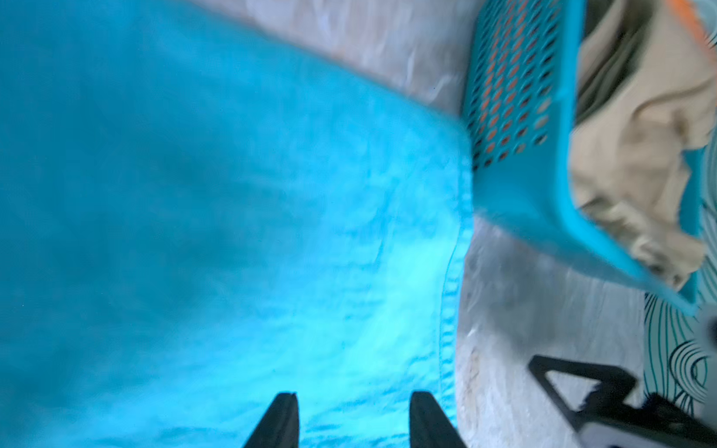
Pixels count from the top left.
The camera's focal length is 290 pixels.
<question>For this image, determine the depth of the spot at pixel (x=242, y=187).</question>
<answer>14cm</answer>
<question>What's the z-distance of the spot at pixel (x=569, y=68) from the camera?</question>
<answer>19cm</answer>
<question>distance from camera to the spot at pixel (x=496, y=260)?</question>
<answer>30cm</answer>
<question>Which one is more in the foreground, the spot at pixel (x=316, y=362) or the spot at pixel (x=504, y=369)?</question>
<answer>The spot at pixel (x=316, y=362)</answer>
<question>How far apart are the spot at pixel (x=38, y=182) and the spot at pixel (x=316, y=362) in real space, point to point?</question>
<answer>14cm</answer>
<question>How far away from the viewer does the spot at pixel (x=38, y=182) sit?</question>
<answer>11cm</answer>
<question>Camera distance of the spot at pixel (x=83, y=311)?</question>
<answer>12cm</answer>
